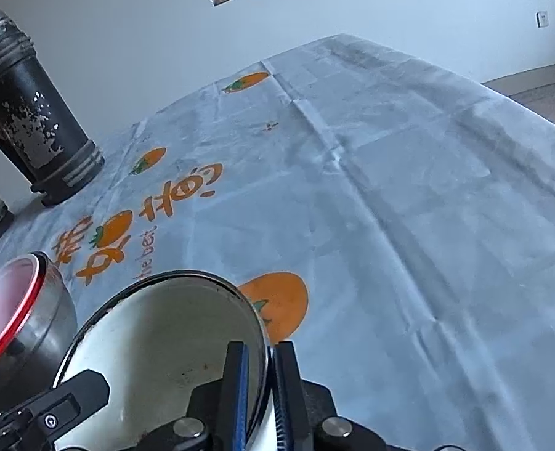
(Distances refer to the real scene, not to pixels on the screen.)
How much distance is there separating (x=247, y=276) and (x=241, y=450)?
159mm

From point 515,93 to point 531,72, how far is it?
19.1 centimetres

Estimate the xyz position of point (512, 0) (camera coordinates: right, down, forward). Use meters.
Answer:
(1.336, -1.287, 1.546)

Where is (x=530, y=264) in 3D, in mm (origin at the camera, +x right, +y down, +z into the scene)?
(126, 16, 157)

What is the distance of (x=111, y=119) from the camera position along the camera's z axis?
5.696 feet

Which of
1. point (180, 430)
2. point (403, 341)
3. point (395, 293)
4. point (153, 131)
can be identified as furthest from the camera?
point (153, 131)

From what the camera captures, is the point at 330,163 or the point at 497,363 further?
the point at 330,163

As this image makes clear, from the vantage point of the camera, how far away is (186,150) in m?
0.450

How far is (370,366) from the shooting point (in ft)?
0.504

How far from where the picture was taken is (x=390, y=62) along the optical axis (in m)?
0.436

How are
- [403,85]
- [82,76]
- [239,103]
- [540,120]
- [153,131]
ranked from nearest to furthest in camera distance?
[540,120], [403,85], [239,103], [153,131], [82,76]

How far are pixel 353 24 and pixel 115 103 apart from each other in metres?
1.222

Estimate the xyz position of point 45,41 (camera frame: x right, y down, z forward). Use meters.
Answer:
(-1.111, -0.933, 1.441)

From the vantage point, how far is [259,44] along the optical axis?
5.398ft

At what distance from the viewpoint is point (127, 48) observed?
5.101 ft

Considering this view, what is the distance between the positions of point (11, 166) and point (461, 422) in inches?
91.54

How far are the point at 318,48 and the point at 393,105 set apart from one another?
348 mm

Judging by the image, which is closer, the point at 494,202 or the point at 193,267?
the point at 494,202

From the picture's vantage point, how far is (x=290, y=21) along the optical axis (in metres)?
1.597

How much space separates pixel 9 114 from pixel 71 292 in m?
0.337

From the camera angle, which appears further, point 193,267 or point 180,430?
point 193,267

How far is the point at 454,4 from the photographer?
5.157 feet

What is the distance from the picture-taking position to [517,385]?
0.388 feet
